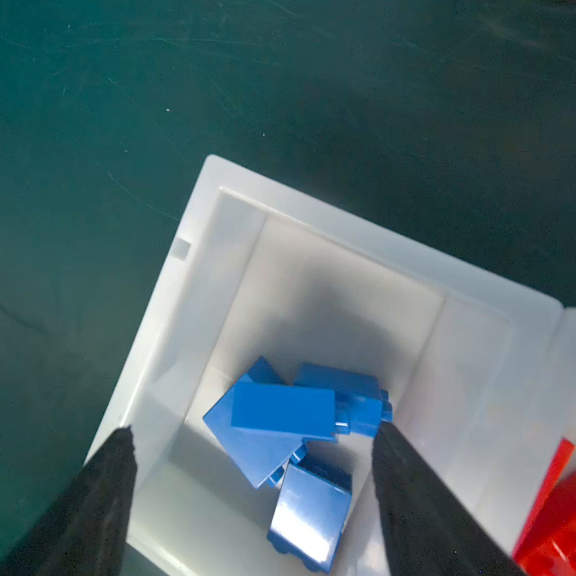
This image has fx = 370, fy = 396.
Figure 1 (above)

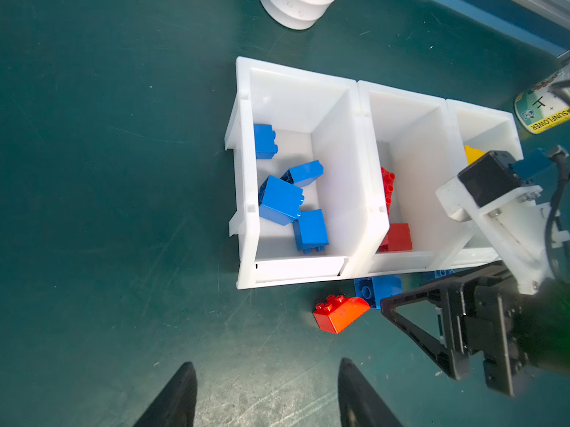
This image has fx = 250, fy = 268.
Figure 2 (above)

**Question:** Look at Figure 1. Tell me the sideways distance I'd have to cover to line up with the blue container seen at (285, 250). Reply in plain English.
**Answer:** Best guess: 2.5 cm right.

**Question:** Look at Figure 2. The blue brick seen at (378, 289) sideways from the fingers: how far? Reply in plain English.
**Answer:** 12.1 cm right or so.

